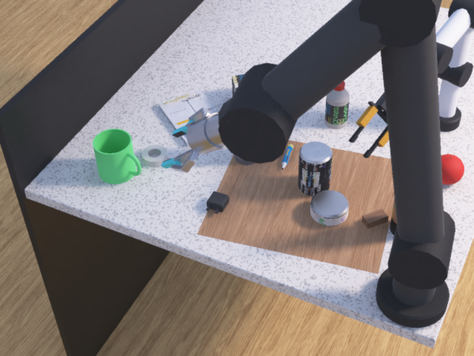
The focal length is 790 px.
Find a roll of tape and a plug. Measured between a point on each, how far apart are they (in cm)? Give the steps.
Roll of tape: at (153, 151), depth ≈ 192.1 cm
Plug: at (217, 202), depth ≈ 177.2 cm
Offset in the image plane ≈ 19.8 cm
Depth offset = 192.1 − 177.2 = 14.9 cm
Distance = √(offset in the image plane² + depth offset²) = √(19.8² + 14.9²) = 24.8 cm
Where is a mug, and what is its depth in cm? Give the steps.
Location: (115, 162)
Edge pixels: (106, 129), (123, 181)
Size in pixels = √((123 − 106)² + (181 − 129)²) = 55 px
True size ≈ 12.9 cm
Depth = focal length × true size / size in pixels = 790 × 12.9 / 55 = 185.3 cm
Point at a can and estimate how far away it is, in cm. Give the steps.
Location: (329, 208)
Edge pixels: (310, 208), (348, 208)
Size in pixels = 348 − 310 = 38 px
True size ≈ 8.3 cm
Depth = focal length × true size / size in pixels = 790 × 8.3 / 38 = 172.6 cm
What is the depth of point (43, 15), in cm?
388.7
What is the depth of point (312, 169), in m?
1.746
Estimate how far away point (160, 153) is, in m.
1.919
